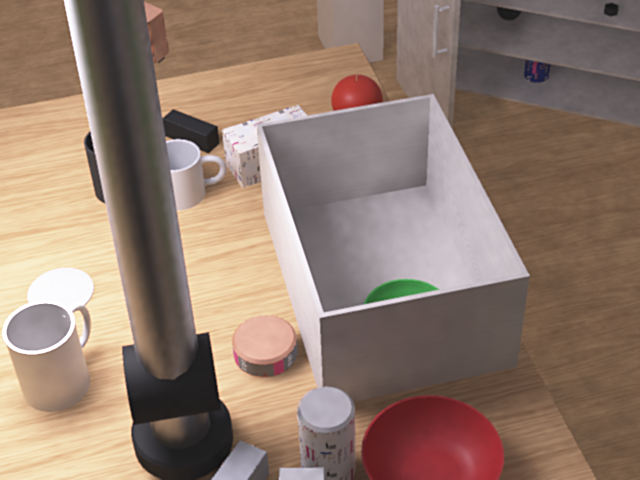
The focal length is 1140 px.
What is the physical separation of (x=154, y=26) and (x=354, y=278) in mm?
477

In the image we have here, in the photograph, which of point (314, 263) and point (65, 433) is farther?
point (314, 263)

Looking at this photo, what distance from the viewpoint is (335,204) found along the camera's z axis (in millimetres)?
1722

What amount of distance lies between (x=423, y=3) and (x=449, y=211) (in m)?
1.191

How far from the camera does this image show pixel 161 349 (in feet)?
4.126

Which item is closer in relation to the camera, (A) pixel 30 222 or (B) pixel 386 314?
(B) pixel 386 314

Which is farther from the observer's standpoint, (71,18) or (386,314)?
(386,314)

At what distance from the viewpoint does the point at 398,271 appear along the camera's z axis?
1.615 metres

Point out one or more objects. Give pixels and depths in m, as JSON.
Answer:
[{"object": "coaster", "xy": [62, 287], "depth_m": 1.611}]

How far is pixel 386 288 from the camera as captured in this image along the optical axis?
61.33 inches

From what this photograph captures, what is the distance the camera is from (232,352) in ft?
4.984

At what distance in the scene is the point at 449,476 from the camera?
4.469 ft

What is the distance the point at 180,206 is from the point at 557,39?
4.988 feet

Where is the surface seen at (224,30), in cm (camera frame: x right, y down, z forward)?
(-27.3, -59.9, 325.4)

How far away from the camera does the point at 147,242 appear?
1173 mm

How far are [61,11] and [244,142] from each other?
5.991 feet

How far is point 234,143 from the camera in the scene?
172.7cm

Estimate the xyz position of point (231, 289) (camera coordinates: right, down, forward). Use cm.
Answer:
(-12.5, 7.0, 160.4)
